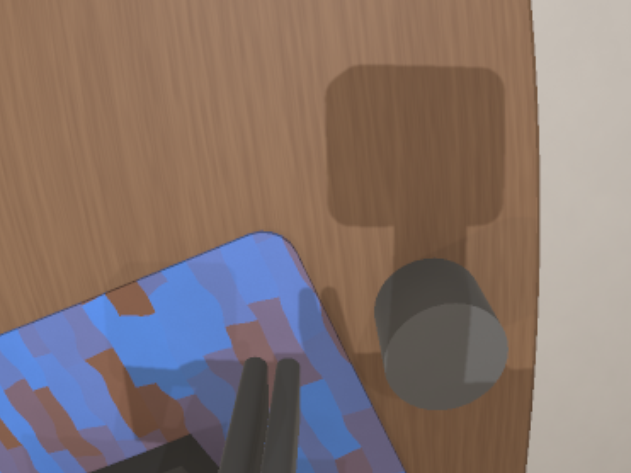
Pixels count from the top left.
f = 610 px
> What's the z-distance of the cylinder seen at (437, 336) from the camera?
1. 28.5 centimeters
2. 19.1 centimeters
2.
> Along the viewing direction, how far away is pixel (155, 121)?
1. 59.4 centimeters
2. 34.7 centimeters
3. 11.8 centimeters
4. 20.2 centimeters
4.
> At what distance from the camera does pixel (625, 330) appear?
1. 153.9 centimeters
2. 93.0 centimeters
2.
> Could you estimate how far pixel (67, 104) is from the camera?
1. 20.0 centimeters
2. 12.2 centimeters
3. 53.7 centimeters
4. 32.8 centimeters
1.
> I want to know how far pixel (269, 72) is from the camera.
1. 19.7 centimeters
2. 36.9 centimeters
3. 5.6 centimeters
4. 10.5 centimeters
1.
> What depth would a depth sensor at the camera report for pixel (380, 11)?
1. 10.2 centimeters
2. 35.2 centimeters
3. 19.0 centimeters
3.
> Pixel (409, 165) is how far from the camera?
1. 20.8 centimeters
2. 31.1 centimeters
1.
